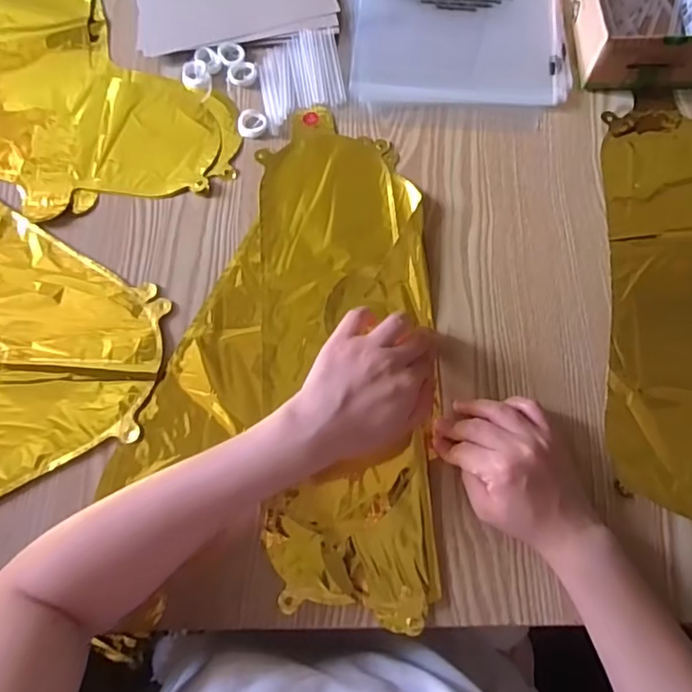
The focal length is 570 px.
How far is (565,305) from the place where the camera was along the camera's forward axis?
47.9cm

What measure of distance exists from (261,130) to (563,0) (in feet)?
1.120

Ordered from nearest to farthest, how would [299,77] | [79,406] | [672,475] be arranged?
[672,475]
[79,406]
[299,77]

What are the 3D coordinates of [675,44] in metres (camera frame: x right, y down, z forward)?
(0.293, -0.268, 0.457)

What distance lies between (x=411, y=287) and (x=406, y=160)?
0.423ft

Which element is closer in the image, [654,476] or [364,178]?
[654,476]

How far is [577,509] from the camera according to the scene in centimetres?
40.3

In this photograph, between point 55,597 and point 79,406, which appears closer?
point 55,597

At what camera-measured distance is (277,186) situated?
1.714 feet

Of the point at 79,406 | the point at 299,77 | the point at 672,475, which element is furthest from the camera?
the point at 299,77

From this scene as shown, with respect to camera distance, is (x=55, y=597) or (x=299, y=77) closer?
(x=55, y=597)

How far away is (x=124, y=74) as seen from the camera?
564 mm

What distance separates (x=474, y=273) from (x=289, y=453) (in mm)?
225

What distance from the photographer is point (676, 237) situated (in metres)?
0.479

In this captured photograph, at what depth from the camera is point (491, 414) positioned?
0.431 m

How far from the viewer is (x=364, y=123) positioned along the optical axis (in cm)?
53.3

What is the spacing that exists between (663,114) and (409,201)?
27.3 cm

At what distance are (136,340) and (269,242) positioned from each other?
0.452 feet

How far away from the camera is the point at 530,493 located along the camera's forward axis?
39.5 centimetres

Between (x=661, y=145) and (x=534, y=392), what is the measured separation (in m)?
0.273

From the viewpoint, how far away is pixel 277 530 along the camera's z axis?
0.450 metres

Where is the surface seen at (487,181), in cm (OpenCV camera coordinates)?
(13.4, -15.5, 51.1)

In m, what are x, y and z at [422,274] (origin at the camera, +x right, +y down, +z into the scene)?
(0.069, -0.064, 0.489)
